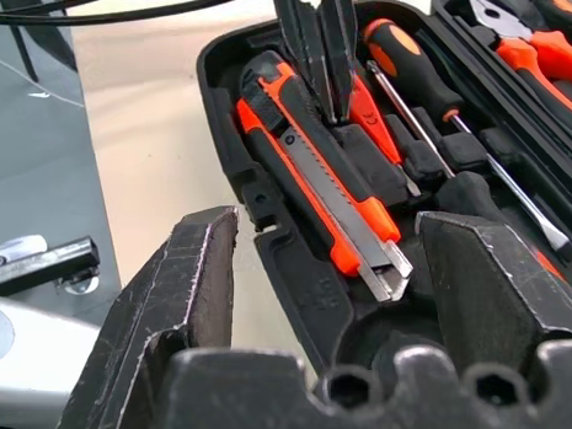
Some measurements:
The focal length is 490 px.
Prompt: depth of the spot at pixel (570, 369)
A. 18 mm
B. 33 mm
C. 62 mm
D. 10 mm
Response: C. 62 mm

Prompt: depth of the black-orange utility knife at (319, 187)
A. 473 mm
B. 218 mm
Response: B. 218 mm

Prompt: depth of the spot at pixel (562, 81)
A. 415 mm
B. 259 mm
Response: B. 259 mm

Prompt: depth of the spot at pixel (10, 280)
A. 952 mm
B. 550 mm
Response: A. 952 mm

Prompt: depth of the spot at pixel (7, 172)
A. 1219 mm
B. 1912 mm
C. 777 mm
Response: A. 1219 mm

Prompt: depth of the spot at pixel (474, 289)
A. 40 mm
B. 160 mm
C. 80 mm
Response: C. 80 mm

